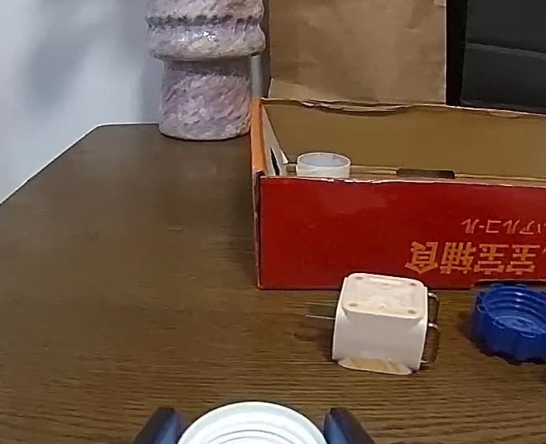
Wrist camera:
* **depth of the spot at pixel x=252, y=220 (centimeters):** 45
* **distance the spot at pixel x=252, y=220 to the spot at pixel x=127, y=256 (centimeters):** 10
* **lens-to-spot at pixel x=6, y=19 distance (centimeters):** 73
* **additional distance the spot at pixel x=116, y=32 beyond the spot at pixel x=541, y=361 (centimeters):** 45
* **the spot at pixel x=127, y=256 depth (centimeters):** 39
* **the spot at pixel x=539, y=301 camera range (centimeters):** 30
* **distance between the spot at pixel x=126, y=395 and the spot at pixel x=6, y=19 (centimeters):** 66
* **direct distance the spot at pixel x=116, y=32–the spot at pixel x=539, y=301 (centimeters):** 62
